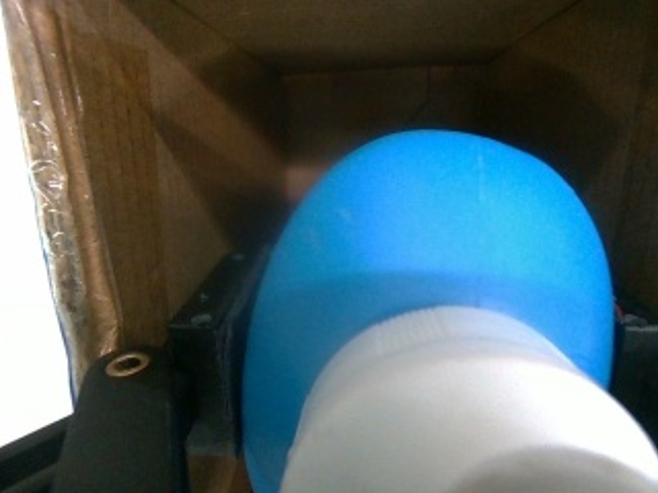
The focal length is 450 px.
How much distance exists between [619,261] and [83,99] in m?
0.092

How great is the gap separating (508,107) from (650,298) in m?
0.110

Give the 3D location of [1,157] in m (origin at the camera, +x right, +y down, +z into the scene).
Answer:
(-0.180, -0.049, 0.253)

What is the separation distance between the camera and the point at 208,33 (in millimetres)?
110

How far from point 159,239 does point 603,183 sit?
94mm

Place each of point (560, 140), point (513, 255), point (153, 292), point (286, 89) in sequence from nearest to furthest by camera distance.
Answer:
point (513, 255), point (153, 292), point (560, 140), point (286, 89)

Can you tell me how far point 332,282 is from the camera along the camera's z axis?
0.064 m

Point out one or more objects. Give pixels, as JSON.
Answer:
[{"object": "white screw cap", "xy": [451, 319]}]

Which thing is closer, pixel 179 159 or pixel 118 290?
pixel 118 290

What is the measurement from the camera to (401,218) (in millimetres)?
63

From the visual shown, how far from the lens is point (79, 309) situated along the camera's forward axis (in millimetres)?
69

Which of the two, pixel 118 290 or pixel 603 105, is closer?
pixel 118 290

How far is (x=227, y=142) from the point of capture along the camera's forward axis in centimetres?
12.7

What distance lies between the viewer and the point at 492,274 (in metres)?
0.061

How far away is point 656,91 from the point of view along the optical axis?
0.250ft

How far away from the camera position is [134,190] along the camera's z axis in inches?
3.14

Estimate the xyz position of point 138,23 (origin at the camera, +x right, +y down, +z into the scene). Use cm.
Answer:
(-3.3, -3.9, 8.0)

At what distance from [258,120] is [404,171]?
107mm
